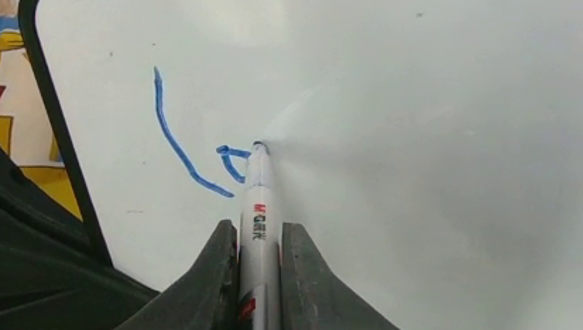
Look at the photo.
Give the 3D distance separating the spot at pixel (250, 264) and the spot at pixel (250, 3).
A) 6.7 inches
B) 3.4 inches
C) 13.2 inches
B
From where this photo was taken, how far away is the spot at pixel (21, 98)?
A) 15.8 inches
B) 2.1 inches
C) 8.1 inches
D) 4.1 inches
A
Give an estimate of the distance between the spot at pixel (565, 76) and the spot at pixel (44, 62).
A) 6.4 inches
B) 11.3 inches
A
